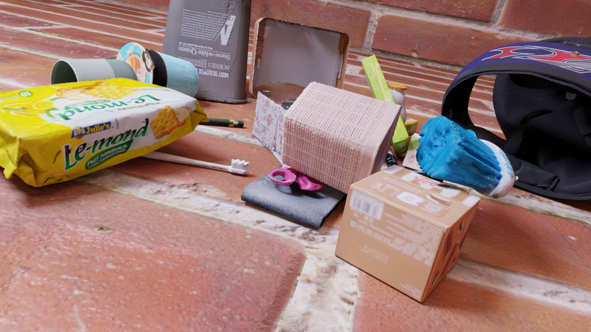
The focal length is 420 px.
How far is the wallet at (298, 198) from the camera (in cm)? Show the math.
Edges: (250, 183), (331, 213)
Physical size ≈ 10.3 cm
Size in pixels = √((331 - 250)² + (213 - 183)²) = 86 px
Depth = focal length × physical size / size in pixels = 420 × 10.3 / 86 = 50.3 cm
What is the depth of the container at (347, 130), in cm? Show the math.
Edges: (283, 116), (389, 147)
Physical size ≈ 12.6 cm
Size in pixels = √((389 - 283)² + (147 - 116)²) = 110 px
Depth = focal length × physical size / size in pixels = 420 × 12.6 / 110 = 48.1 cm
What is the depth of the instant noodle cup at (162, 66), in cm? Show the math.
Edges: (117, 54), (198, 83)
Physical size ≈ 15.6 cm
Size in pixels = √((198 - 117)² + (83 - 54)²) = 86 px
Depth = focal length × physical size / size in pixels = 420 × 15.6 / 86 = 76.2 cm
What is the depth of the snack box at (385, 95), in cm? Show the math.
Edges: (368, 57), (404, 152)
Physical size ≈ 17.3 cm
Size in pixels = √((404 - 368)² + (152 - 57)²) = 102 px
Depth = focal length × physical size / size in pixels = 420 × 17.3 / 102 = 71.2 cm
